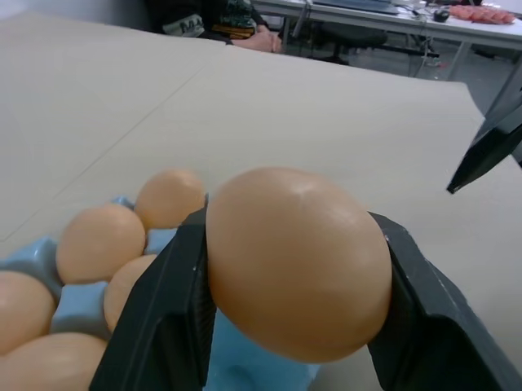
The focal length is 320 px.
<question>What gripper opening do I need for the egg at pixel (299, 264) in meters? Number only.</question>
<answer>0.039</answer>
